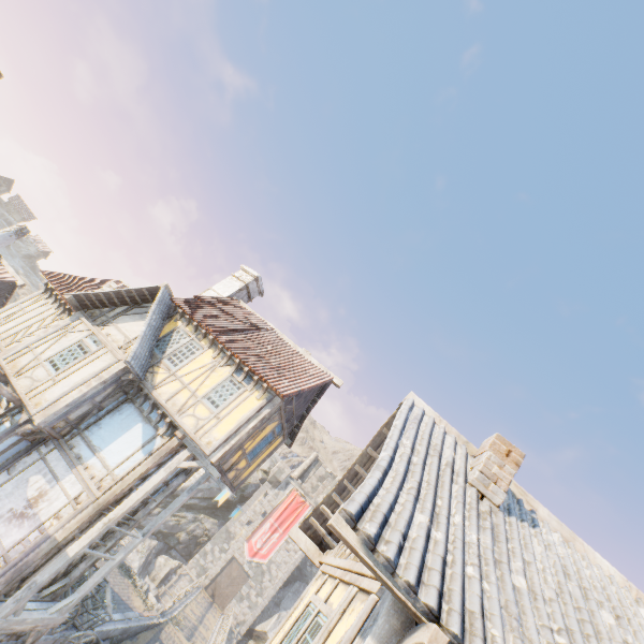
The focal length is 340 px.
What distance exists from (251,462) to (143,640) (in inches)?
566

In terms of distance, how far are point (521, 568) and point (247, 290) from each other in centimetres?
1663

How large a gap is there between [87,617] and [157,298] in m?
12.4

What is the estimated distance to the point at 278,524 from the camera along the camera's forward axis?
132 feet

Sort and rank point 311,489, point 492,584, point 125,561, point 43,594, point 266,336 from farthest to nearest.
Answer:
point 311,489 → point 125,561 → point 266,336 → point 43,594 → point 492,584

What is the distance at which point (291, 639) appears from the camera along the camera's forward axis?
4846mm

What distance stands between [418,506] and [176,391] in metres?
10.5

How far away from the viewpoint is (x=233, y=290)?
59.4ft

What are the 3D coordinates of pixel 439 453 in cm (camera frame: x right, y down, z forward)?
(186, 210, 534)

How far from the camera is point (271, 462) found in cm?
4825

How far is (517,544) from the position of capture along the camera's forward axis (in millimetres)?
4539

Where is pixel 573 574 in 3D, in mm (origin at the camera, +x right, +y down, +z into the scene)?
(3612, 3637, 4749)

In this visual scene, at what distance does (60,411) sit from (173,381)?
3427 mm

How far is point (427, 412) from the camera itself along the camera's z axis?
6.45 metres

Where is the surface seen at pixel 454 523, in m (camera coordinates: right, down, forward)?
(1.63, 2.48, 4.12)

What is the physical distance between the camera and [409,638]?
9.42 ft

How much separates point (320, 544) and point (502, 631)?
4.61 metres

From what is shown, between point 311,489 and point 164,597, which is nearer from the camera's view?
point 164,597

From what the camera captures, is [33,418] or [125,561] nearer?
[33,418]

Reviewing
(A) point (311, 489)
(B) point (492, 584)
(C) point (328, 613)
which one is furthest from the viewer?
(A) point (311, 489)

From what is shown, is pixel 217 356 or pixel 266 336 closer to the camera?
pixel 217 356

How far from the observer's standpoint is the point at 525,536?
16.1 feet

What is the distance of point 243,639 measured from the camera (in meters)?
35.2
